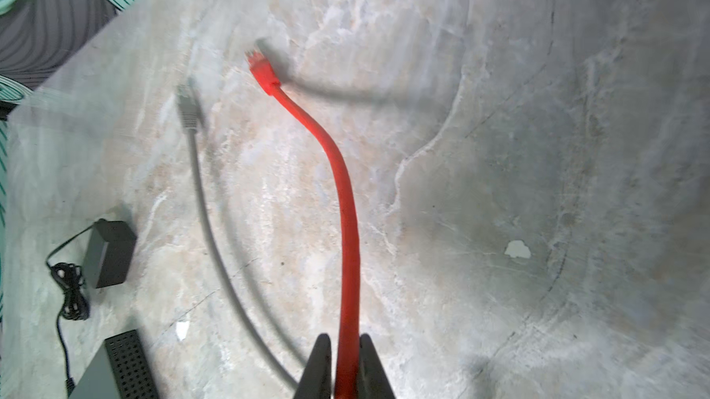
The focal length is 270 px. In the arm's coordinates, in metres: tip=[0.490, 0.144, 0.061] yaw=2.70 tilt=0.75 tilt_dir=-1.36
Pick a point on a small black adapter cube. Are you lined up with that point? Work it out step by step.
Small black adapter cube: at (113, 239)
Going straight down, the gripper lands at: (386, 308)
Error right in the picture ≈ -0.257 m
Error up in the picture ≈ 0.029 m
Picture right, in the arm's axes = (cos(yaw), sin(yaw)) = (cos(2.70), sin(2.70)) = (-0.904, 0.427)
Picture up, in the arm's axes = (-sin(yaw), cos(yaw)) = (-0.427, -0.904)
Move = error right × picture right + error up × picture up = -0.257 × (-0.904, 0.427) + 0.029 × (-0.427, -0.904) = (0.220, -0.136) m
Goal = tip + move = (0.490, 0.144) + (0.220, -0.136) = (0.710, 0.008) m
Length of the move = √(0.220² + (-0.136)²) = 0.259 m
Lined up (within 0.02 m)? 0.259 ≥ 0.02, so no
